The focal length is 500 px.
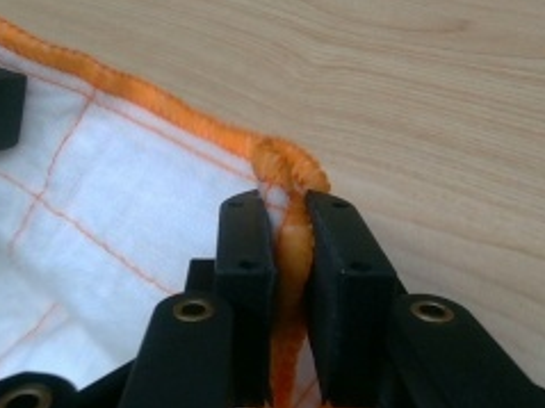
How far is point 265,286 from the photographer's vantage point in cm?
7.3

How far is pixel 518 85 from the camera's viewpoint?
19.8 cm

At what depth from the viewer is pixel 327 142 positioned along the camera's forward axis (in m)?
0.194

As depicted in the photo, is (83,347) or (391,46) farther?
(391,46)

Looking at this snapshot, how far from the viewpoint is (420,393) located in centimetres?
6.1

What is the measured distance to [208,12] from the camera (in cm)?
25.6

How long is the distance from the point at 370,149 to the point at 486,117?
44 millimetres

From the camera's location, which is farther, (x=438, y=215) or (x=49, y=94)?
(x=438, y=215)

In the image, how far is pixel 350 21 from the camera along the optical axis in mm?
235

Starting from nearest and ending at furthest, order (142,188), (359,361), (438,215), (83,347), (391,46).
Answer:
(359,361) → (142,188) → (83,347) → (438,215) → (391,46)

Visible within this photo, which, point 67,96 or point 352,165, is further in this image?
point 352,165

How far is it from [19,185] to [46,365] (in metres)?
0.053

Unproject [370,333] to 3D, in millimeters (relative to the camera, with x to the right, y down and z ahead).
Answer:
(14, 20, 75)

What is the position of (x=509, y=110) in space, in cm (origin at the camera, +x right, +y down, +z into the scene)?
(8.7, -3.5, 19.1)

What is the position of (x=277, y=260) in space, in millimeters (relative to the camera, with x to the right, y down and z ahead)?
(1, 10, 89)

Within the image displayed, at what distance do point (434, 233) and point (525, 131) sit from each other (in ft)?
0.181

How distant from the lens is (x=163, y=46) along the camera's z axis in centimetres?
24.5

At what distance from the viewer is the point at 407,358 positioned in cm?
6.6

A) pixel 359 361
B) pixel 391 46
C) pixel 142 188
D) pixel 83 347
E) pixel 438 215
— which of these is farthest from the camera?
pixel 391 46

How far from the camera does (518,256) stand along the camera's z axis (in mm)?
157

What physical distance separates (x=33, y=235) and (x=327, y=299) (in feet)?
0.348

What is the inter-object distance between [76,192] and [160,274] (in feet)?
0.109
